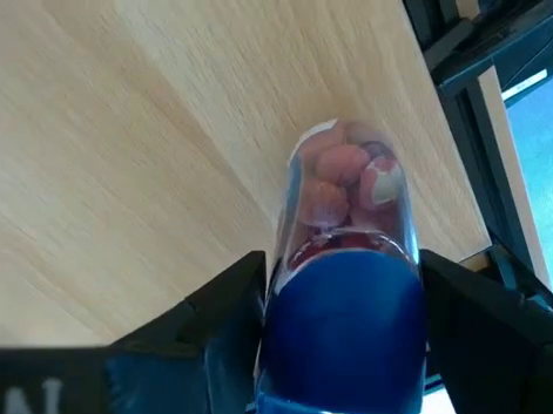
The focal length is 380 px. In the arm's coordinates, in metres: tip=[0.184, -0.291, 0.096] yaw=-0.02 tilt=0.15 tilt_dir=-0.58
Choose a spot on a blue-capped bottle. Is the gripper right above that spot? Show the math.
Blue-capped bottle: at (344, 334)
Where the gripper would land: (334, 275)
Offset right in the image ≈ -0.004 m
Offset up in the image ≈ 0.007 m, ignoring height (the point only appears below the landing spot because of the viewpoint)
Image right, in the arm's axes = (cos(yaw), sin(yaw)) = (cos(-0.02), sin(-0.02)) = (1.000, -0.020)
Image up, in the arm's axes = (-sin(yaw), cos(yaw)) = (0.020, 1.000)
Move = offset right × image right + offset up × image up = -0.004 × (1.000, -0.020) + 0.007 × (0.020, 1.000) = (-0.004, 0.007) m
Goal = tip + move = (0.184, -0.291) + (-0.004, 0.007) = (0.180, -0.284) m
Length of the move = √((-0.004)² + 0.007²) = 0.008 m
Lined up (within 0.02 m)? 0.008 < 0.02, so yes
